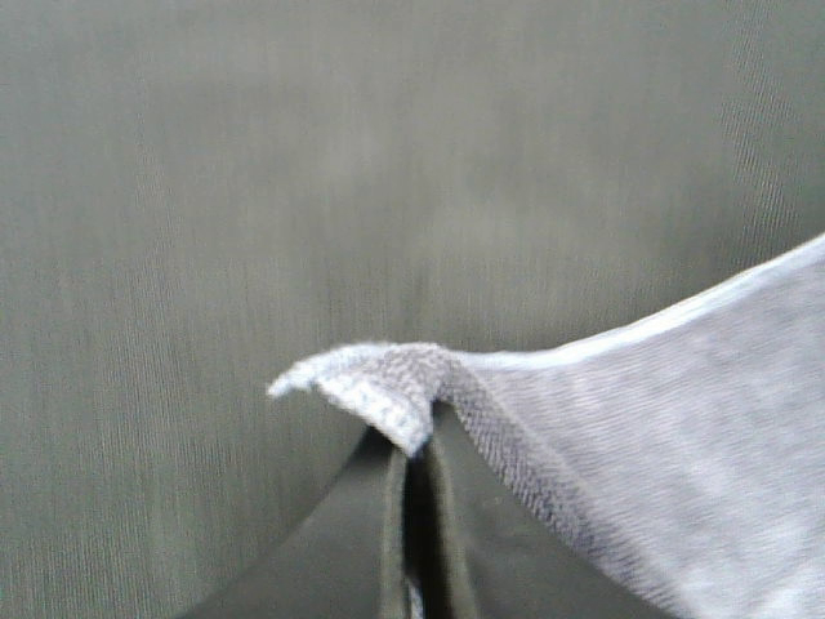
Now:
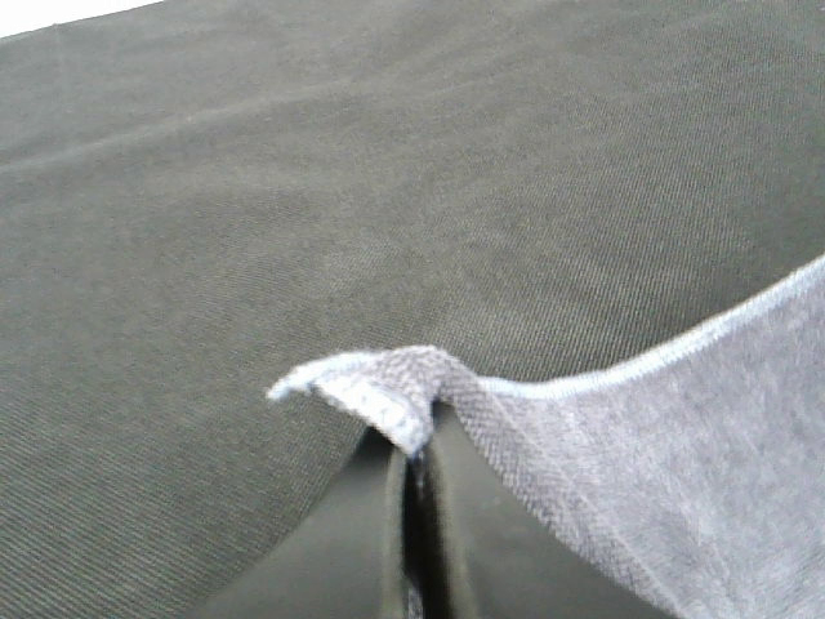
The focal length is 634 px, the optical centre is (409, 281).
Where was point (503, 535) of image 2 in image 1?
on the gripper
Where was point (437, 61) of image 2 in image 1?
out of view
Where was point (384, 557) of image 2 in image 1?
on the gripper
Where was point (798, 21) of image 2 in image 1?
out of view
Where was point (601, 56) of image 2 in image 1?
out of view
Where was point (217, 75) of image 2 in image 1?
out of view
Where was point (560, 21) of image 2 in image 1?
out of view
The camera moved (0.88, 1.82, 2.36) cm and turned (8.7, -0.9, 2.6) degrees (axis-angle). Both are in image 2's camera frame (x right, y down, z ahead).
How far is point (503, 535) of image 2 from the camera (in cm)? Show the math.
Same point in image 1: it moves with the camera, so can't triangulate
Depth ≈ 7.5 cm
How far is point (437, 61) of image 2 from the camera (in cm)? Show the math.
Same point in image 1: out of view, so can't triangulate
Depth ≈ 42.1 cm
